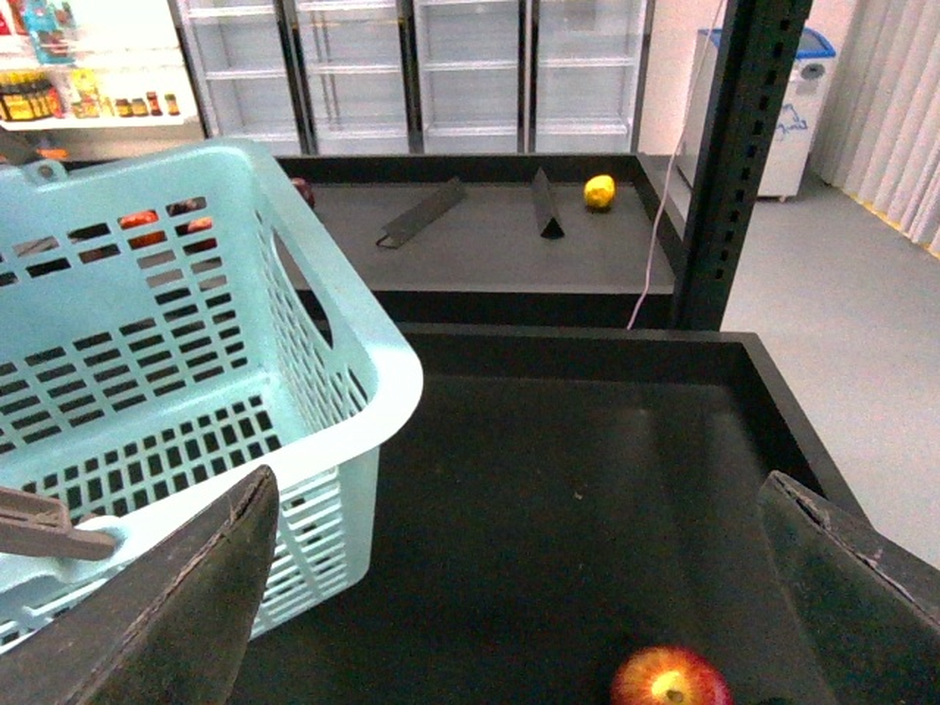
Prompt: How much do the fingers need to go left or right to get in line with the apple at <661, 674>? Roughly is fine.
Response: Right by 125 mm

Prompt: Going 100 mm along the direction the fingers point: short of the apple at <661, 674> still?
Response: Yep

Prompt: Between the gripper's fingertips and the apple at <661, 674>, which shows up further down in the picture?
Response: The apple at <661, 674>

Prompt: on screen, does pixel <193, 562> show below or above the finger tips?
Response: Below

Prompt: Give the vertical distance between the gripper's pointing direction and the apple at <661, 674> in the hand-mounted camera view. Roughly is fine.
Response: Down by 323 mm

